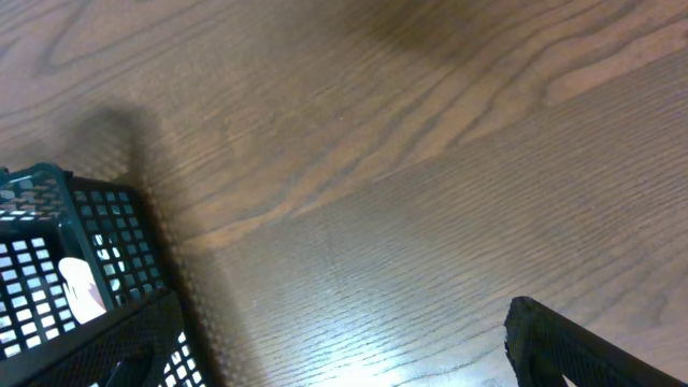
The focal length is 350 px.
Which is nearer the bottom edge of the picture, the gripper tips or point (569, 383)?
point (569, 383)
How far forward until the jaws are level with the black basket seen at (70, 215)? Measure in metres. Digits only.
0.146
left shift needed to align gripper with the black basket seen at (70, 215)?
yes
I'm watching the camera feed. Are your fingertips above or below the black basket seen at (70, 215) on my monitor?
below
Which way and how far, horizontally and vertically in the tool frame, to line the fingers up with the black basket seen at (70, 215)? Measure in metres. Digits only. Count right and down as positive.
(-0.195, 0.047)
